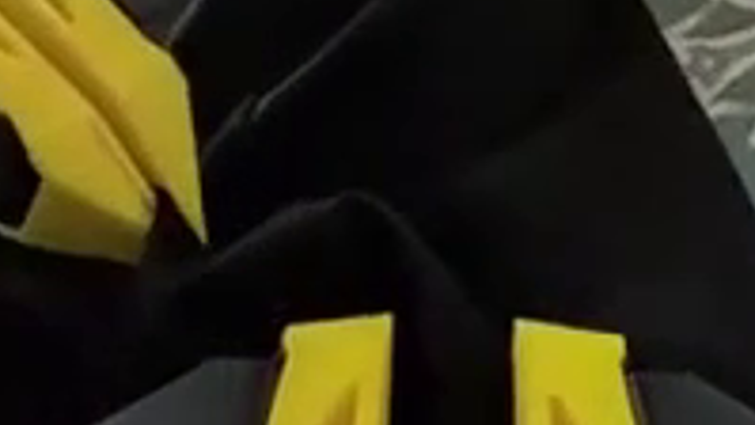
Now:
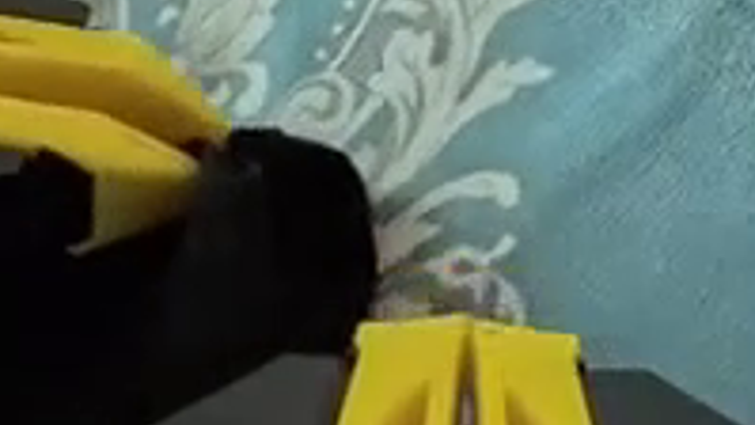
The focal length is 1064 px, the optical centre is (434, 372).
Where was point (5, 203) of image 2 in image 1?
moved
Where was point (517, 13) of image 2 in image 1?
out of view
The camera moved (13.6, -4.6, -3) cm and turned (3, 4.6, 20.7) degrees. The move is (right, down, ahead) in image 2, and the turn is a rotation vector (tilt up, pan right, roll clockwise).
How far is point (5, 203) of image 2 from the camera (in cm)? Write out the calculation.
In image 1: it moved, so can't triangulate
Estimated depth ≈ 16.9 cm
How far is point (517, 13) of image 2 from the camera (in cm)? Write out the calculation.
In image 1: out of view, so can't triangulate
Estimated depth ≈ 20.8 cm
